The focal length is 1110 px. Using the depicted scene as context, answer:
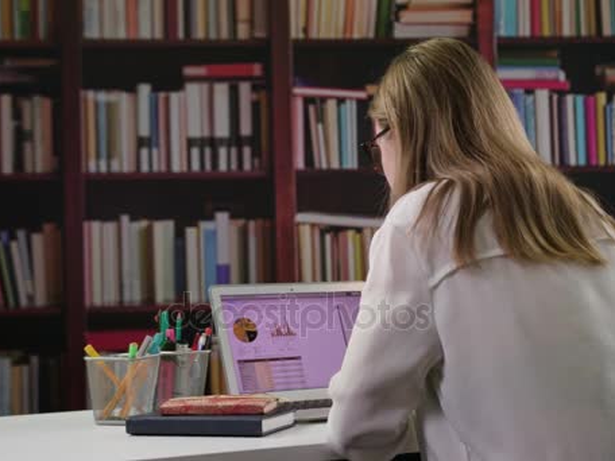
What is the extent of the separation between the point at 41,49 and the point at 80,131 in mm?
352

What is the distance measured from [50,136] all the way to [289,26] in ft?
2.97

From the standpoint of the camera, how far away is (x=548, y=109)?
398cm

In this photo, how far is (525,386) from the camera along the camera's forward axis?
4.76 ft

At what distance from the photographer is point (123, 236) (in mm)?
3819

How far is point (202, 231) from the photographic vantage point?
3.86 meters

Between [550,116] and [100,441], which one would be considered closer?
[100,441]

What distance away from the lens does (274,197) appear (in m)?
3.85

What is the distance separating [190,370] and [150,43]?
6.97 ft

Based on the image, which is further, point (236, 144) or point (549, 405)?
point (236, 144)

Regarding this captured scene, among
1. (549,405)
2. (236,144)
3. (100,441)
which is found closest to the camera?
(549,405)

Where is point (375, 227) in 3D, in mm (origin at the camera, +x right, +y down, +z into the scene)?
(243, -12, 3969)

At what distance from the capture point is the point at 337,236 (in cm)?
391

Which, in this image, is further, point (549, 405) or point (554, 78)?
point (554, 78)

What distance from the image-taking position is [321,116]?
391 centimetres

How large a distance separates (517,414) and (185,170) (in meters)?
2.53

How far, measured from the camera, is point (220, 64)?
4087mm

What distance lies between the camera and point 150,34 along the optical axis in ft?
12.7

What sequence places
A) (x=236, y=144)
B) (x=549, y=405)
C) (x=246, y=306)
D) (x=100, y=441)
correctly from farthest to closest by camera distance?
1. (x=236, y=144)
2. (x=246, y=306)
3. (x=100, y=441)
4. (x=549, y=405)

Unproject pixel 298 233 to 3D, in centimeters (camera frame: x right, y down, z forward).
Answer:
(-3, 1, 388)

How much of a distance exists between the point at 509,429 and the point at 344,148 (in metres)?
2.53

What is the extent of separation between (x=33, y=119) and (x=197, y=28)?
25.5 inches

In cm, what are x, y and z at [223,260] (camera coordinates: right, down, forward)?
(-29, 11, 386)
